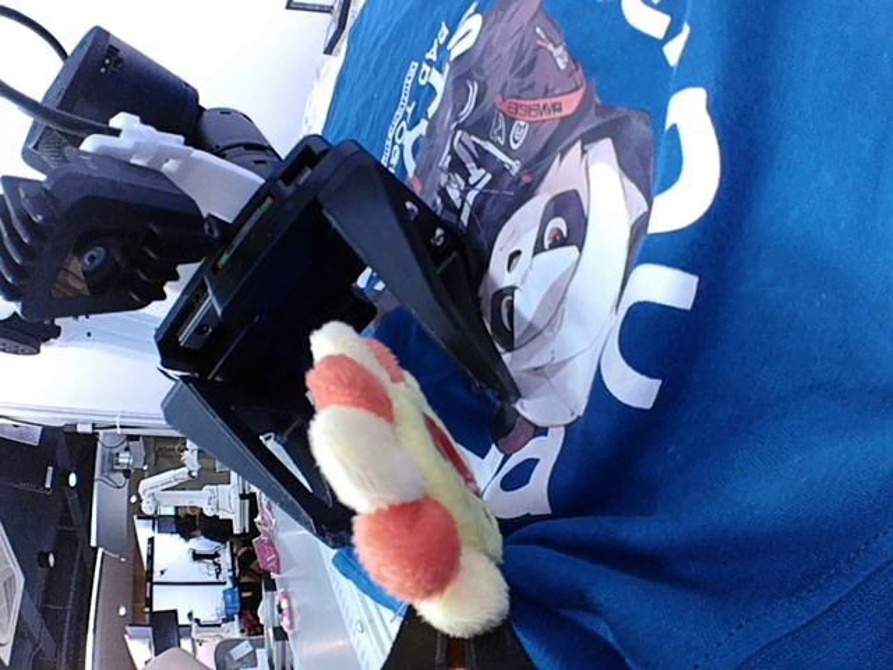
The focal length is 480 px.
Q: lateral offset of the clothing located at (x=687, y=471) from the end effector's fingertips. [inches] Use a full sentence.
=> Taken left-right from the claw, the clothing located at (x=687, y=471) is located 1.9 in to the right.
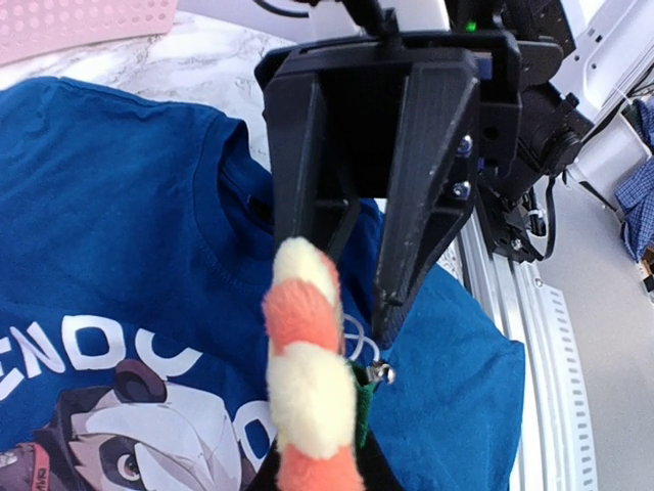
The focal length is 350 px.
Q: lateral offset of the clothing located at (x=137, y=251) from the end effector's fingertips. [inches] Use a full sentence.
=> Taken left-right from the claw, the clothing located at (x=137, y=251) is located 3.9 in to the left.
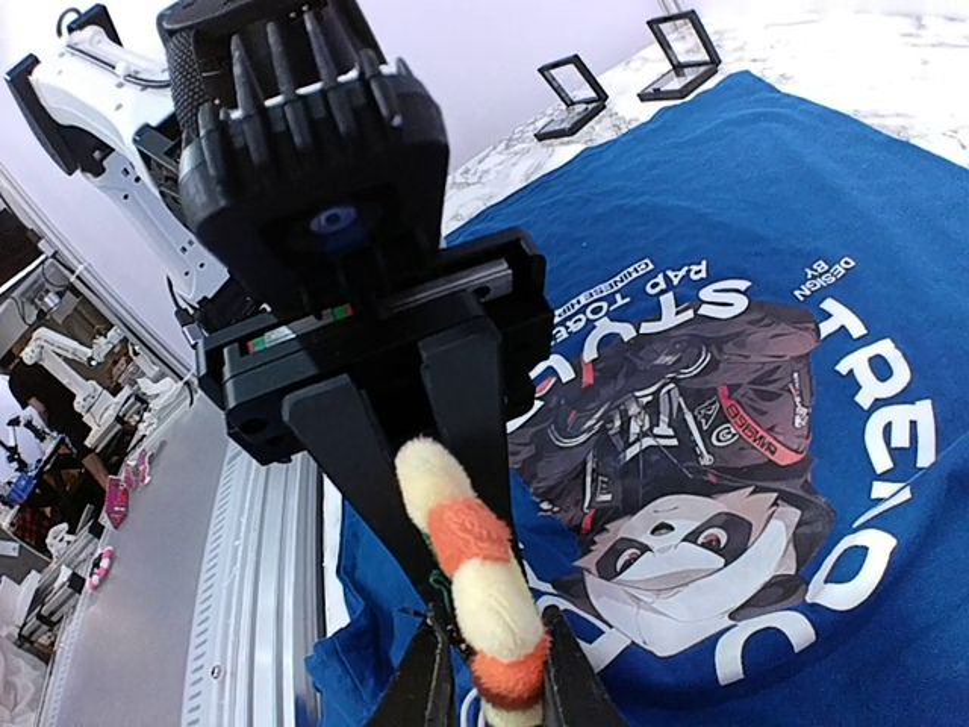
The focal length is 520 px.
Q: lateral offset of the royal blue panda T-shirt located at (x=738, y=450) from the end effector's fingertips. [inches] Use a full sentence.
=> Taken left-right from the claw, the royal blue panda T-shirt is located 3.8 in to the right.
